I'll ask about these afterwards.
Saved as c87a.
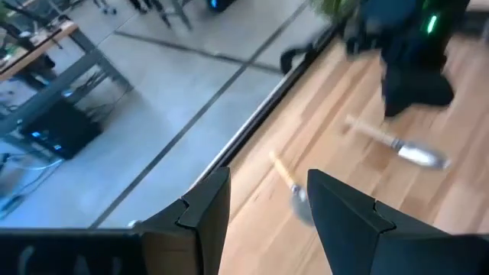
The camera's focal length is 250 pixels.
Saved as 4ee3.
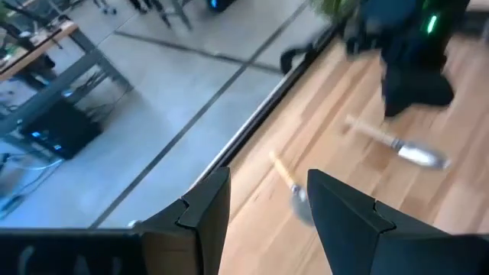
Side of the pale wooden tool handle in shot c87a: right.
